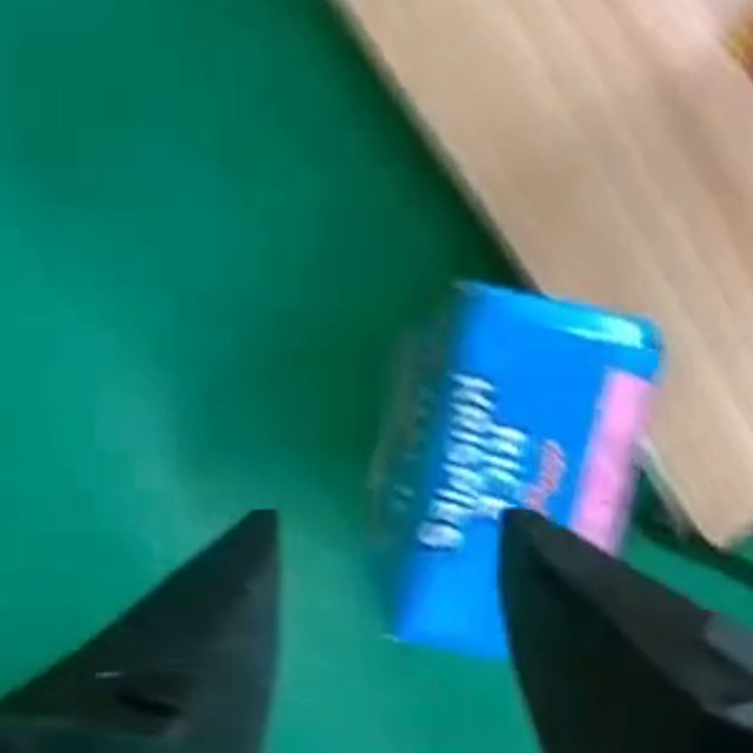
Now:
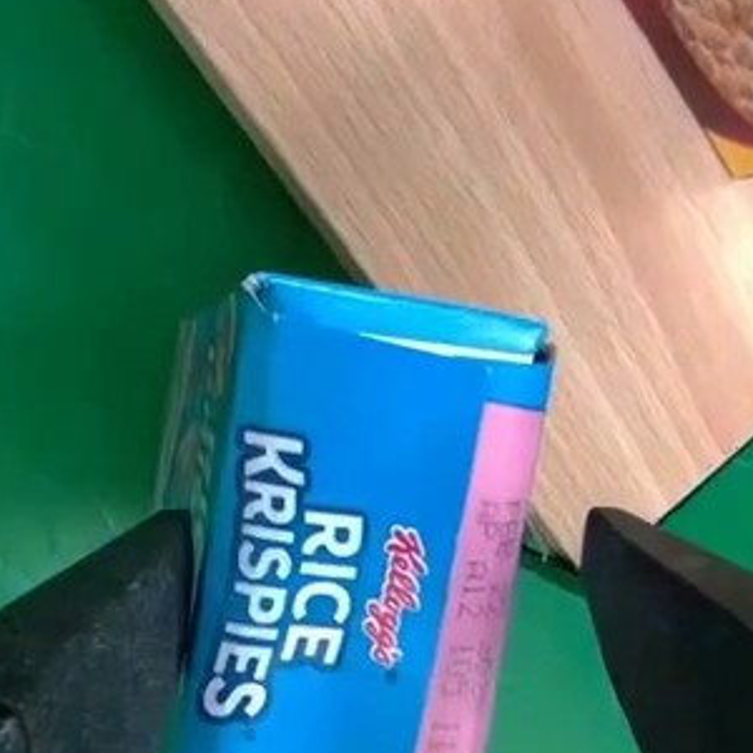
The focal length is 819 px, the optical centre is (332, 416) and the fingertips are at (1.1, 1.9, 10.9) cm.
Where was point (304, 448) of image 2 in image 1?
[493, 388]
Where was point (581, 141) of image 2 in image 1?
[723, 202]
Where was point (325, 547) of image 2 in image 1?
[502, 449]
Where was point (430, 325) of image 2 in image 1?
[579, 321]
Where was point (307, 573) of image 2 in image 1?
[490, 463]
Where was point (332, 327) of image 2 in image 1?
[514, 317]
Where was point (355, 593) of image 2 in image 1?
[519, 479]
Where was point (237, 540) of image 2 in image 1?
[445, 438]
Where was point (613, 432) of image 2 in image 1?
[737, 427]
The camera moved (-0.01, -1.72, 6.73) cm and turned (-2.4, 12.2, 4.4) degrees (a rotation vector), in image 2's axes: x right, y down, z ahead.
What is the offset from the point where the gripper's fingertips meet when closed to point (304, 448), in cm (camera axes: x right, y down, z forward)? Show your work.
Match in image 1: (493, 388)
Lens distortion: small
Corrected for the turn = (493, 388) rotated by (2.4, -12.2, -4.4) degrees = (313, 349)
Disparity in y = 349 - 448 = -99 px
Pixels from centre = 349 - 416 = -67 px
Depth = (focal length * move down - pixels from centre * move ahead) / disparity = (819 * (-1.72) - (-67) * 6.73) / (-99) = (-1408.68 - (-450.91)) / (-99) = -957.77 / (-99) = 9.7 cm
Right of the camera = (x - centre x) * depth / focal length = (304 - 332) * 9.7 / 819 = -0.3 cm
Down from the camera = (y - centre y) * depth / focal length = (448 - 416) * 9.7 / 819 = 0.4 cm
Offset = (right, down, depth) - fingertips = (-0.3, 0.4, 9.7) - (1.1, 1.9, 10.9) = (-1.4, -1.5, -1.2) cm
Between the fingers? no
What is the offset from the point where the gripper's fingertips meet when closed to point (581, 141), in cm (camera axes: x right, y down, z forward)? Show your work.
Match in image 1: (723, 202)
Lens distortion: small
Corrected for the turn = (723, 202) rotated by (2.4, -12.2, -4.4) degrees = (512, 160)
Disparity in x = 512 - 581 = -69 px
Pixels from centre = 512 - 332 = 180 px
Depth = (focal length * move right - pixels from centre * move ahead) / disparity = (819 * (-0.01) - 180 * 6.73) / (-69) = (-8.19 - 1211.4) / (-69) = -1219.59 / (-69) = 17.7 cm
Right of the camera = (x - centre x) * depth / focal length = (581 - 332) * 17.7 / 819 = 5.4 cm
Down from the camera = (y - centre y) * depth / focal length = (141 - 416) * 17.7 / 819 = -5.9 cm
Offset = (right, down, depth) - fingertips = (5.4, -5.9, 17.7) - (1.1, 1.9, 10.9) = (4.3, -7.8, 6.8) cm
Between the fingers? no
